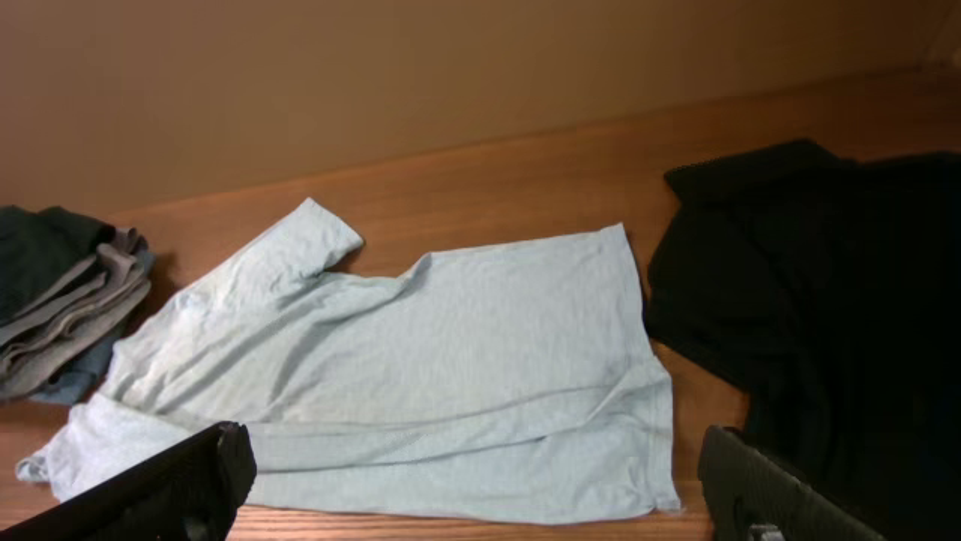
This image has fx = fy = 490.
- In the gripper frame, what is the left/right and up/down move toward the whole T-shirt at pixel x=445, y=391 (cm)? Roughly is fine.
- 3 cm to the left, 25 cm down
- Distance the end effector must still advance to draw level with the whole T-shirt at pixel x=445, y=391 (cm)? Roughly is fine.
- 32 cm
